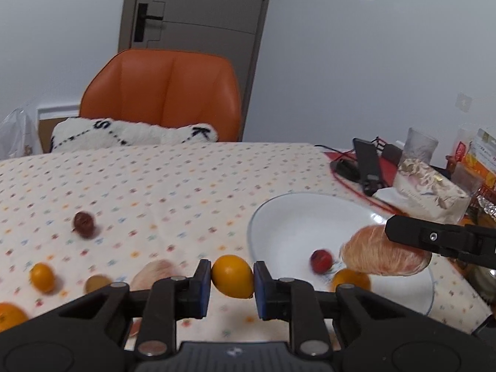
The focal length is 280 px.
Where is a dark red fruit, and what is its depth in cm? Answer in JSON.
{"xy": [321, 259], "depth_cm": 25.1}
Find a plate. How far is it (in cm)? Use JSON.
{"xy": [291, 226], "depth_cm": 30.2}
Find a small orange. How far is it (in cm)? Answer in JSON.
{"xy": [42, 274], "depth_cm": 18.0}
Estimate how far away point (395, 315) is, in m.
0.073
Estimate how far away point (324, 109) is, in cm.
117.4
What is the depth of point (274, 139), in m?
1.565
